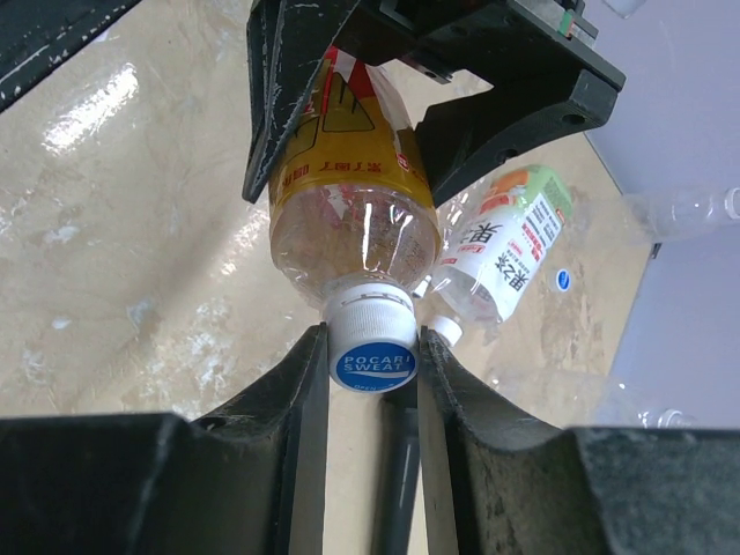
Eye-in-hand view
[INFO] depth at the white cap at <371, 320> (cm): 13
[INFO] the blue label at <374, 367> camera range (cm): 14
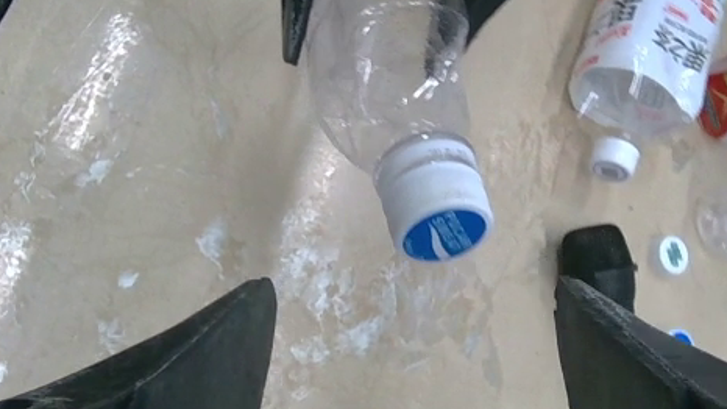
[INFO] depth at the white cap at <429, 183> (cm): 17
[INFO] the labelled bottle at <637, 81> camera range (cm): 40
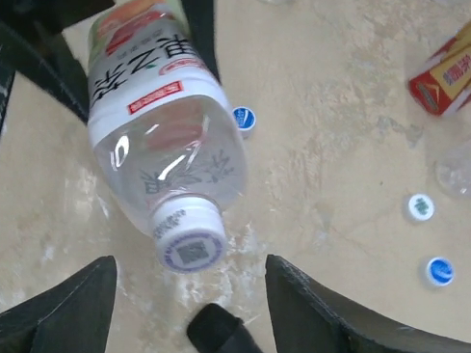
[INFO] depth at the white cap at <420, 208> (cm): 40
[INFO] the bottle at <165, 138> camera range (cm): 17
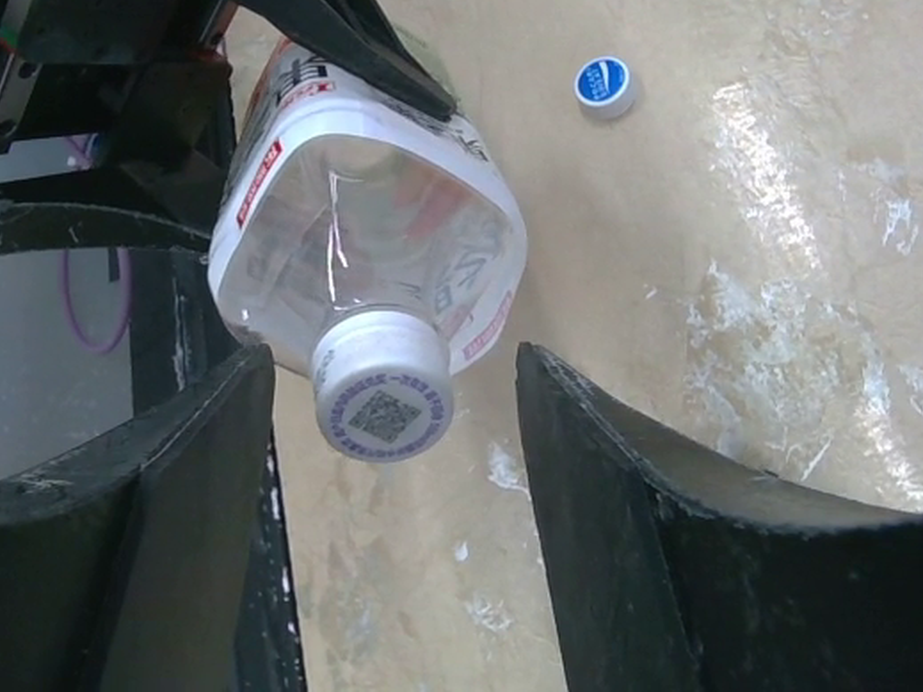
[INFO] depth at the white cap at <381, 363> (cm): 14
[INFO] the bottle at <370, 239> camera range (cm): 17
